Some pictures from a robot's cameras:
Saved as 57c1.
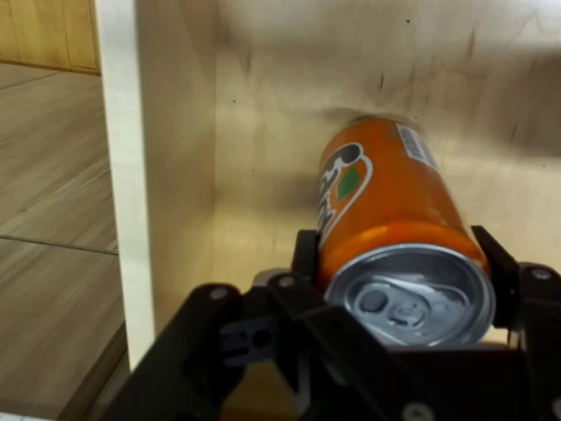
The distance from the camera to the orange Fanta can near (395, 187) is 0.14 meters.
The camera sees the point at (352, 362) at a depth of 0.08 meters.
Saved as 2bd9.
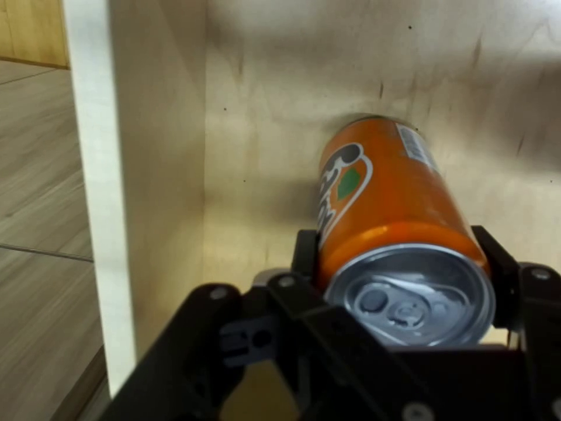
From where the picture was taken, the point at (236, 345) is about 0.12 meters away.
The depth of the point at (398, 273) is 0.13 meters.
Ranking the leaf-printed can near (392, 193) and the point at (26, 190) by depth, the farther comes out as the point at (26, 190).
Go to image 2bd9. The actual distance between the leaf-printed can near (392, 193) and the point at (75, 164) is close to 0.43 meters.
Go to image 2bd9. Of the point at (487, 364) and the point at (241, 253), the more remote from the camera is the point at (241, 253).
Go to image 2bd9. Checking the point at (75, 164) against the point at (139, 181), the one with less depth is the point at (139, 181).
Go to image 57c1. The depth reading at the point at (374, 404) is 0.07 meters.
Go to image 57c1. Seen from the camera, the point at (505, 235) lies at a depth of 0.24 meters.
